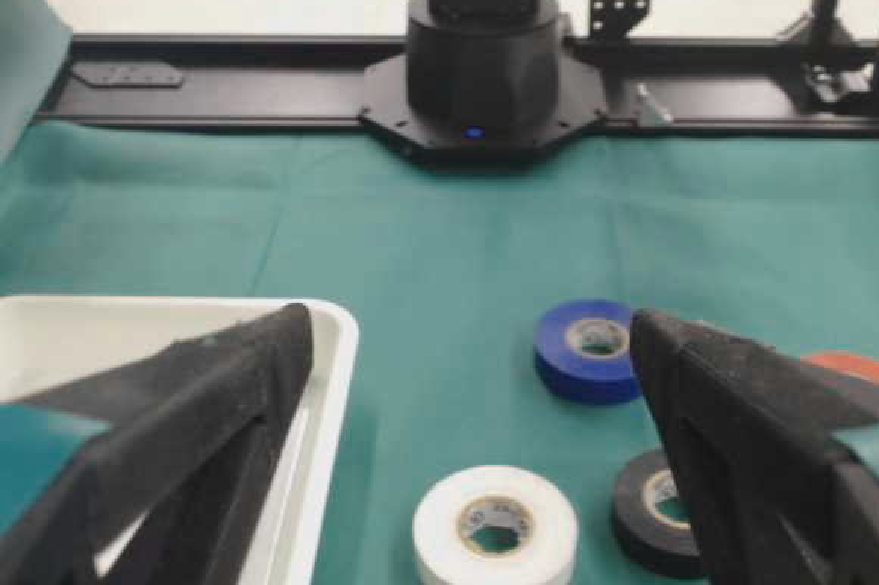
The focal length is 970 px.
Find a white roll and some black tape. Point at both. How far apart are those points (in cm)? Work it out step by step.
White roll: pixel (513, 579), depth ≈ 42.4 cm
Black tape: pixel (658, 541), depth ≈ 44.3 cm
Offset across the image ≈ 6.9 cm
Depth offset = 44.3 − 42.4 = 1.9 cm
Distance = √(offset across the image² + depth offset²) = √(6.9² + 1.9²) = 7.2 cm
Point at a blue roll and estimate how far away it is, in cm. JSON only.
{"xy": [584, 364], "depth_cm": 54.2}
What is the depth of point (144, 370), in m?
0.12
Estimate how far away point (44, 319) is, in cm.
54.9
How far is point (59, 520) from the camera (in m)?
0.09
